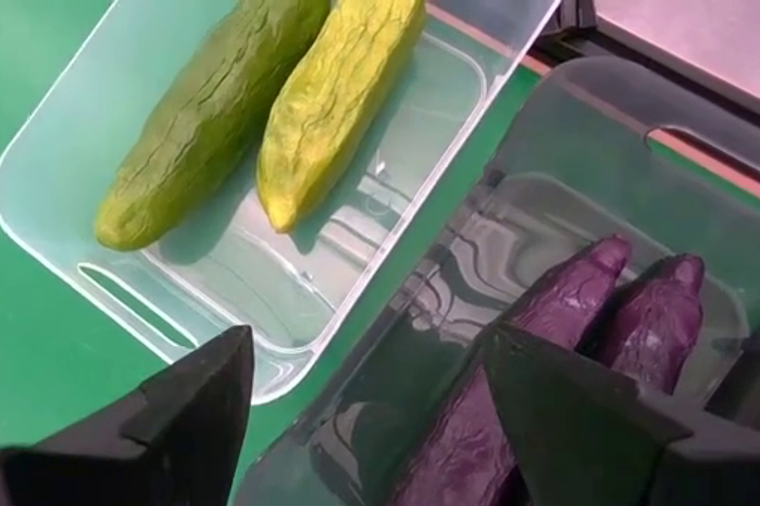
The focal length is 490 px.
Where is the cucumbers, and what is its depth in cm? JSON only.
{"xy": [220, 120], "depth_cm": 21.3}
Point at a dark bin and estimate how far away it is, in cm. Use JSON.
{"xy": [690, 179], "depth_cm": 17.0}
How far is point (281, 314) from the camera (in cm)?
24.0
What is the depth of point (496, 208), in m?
0.227
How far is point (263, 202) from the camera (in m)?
0.207
